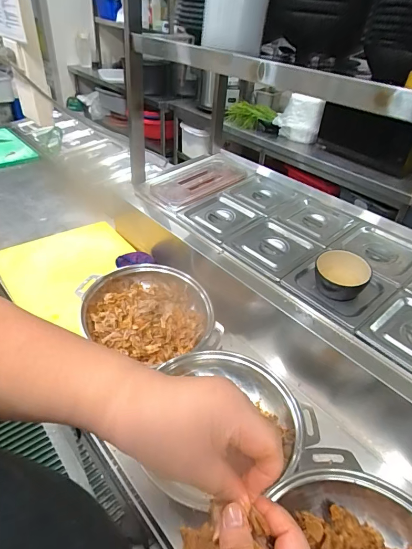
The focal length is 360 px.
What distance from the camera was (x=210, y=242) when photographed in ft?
2.89

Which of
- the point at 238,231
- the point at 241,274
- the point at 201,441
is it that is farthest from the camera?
the point at 238,231

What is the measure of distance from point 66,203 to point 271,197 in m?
0.76

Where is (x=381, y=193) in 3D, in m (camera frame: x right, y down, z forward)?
(1.005, -0.461, 2.039)

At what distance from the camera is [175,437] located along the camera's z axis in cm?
26.7

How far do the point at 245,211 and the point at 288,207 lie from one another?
0.421 feet

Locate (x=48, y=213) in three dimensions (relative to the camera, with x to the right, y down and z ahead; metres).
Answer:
(-0.557, -0.214, 1.258)

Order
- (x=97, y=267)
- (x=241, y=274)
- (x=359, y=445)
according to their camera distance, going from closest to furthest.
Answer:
(x=359, y=445), (x=241, y=274), (x=97, y=267)

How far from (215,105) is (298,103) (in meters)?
0.77

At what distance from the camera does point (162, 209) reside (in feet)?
3.23

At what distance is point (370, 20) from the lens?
1.741ft

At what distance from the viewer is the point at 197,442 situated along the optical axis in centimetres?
26.5

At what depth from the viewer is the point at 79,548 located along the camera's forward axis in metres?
0.26

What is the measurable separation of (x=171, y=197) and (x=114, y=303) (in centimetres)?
38.3

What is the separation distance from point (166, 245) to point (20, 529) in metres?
0.86

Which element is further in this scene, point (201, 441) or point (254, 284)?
point (254, 284)

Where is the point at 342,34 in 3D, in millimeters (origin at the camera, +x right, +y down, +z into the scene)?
(261, -458, 680)

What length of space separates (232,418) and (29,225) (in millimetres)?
1149

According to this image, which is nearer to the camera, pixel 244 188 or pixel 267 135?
pixel 244 188

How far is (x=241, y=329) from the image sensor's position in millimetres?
912

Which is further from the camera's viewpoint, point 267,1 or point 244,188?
point 244,188

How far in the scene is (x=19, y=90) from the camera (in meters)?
1.11

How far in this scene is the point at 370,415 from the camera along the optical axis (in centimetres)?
75.6
